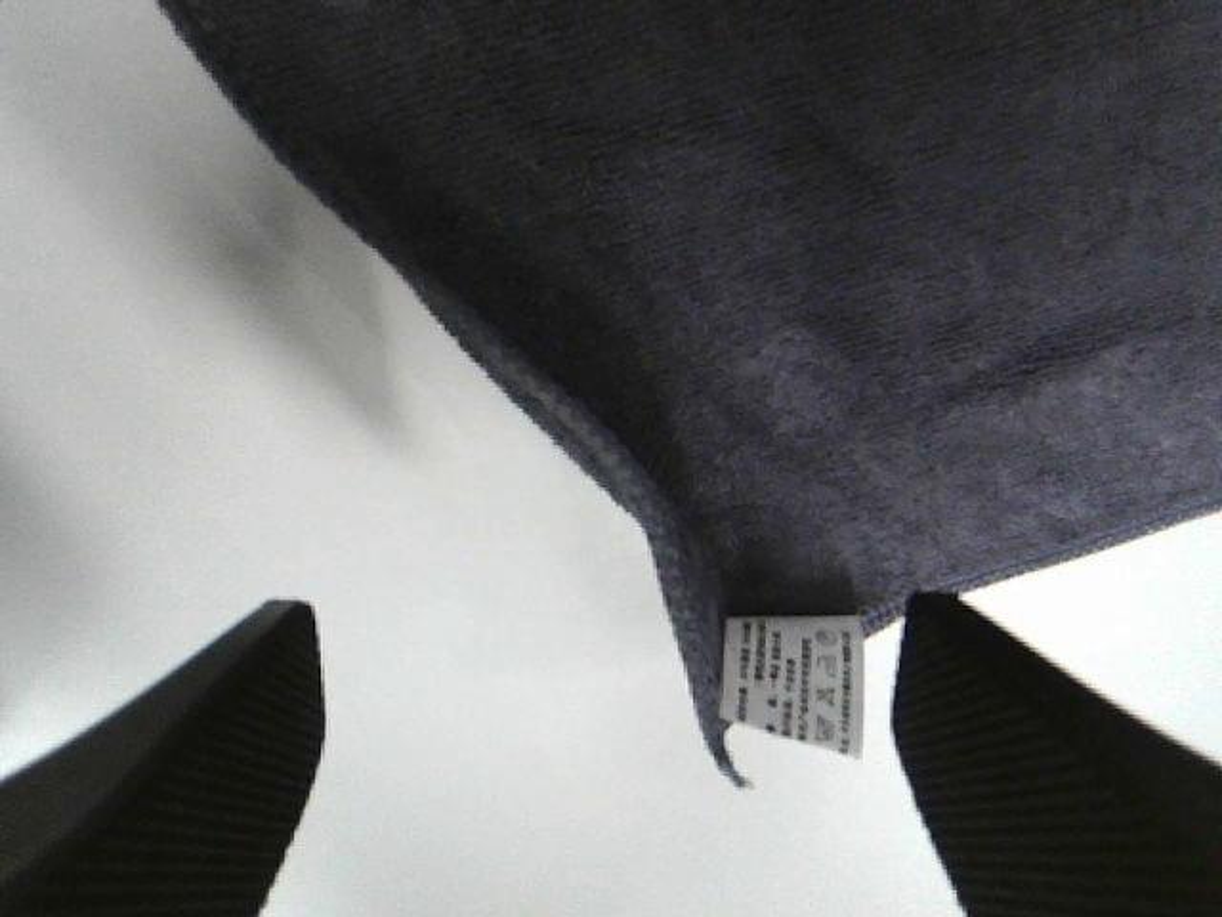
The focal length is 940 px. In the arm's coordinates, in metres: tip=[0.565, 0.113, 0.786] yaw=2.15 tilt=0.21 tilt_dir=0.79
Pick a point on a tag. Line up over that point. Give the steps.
Tag: pixel (793, 684)
Where the gripper would land: (594, 477)
Gap right in the image ≈ 0.037 m
Gap up in the image ≈ -0.042 m
Image right, in the arm's axes = (cos(yaw), sin(yaw)) = (cos(2.15), sin(2.15)) = (-0.547, 0.837)
Image up, in the arm's axes = (-sin(yaw), cos(yaw)) = (-0.837, -0.547)
Move = gap right · image right + gap up · image up = 0.037 · (-0.547, 0.837) + (-0.042) · (-0.837, -0.547) = (0.015, 0.054) m
Goal = tip + move = (0.565, 0.113) + (0.015, 0.054) = (0.580, 0.167) m
Distance to move = √(0.015² + 0.054²) = 0.056 m
Lined up before moving (within 0.02 m)? 0.056 ≥ 0.02, so no
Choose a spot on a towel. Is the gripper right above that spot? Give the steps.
Towel: pixel (860, 287)
Where the gripper would land: (594, 477)
Gap right in the image ≈ 0.042 m
Gap up in the image ≈ 0.028 m
Image right, in the arm's axes = (cos(yaw), sin(yaw)) = (cos(2.15), sin(2.15)) = (-0.547, 0.837)
Image up, in the arm's axes = (-sin(yaw), cos(yaw)) = (-0.837, -0.547)
Move = gap right · image right + gap up · image up = 0.042 · (-0.547, 0.837) + 0.028 · (-0.837, -0.547) = (-0.046, 0.020) m
Goal = tip + move = (0.565, 0.113) + (-0.046, 0.020) = (0.519, 0.133) m
Distance to move = √((-0.046)² + 0.020²) = 0.050 m
Lined up (within 0.02 m)? 0.050 ≥ 0.02, so no
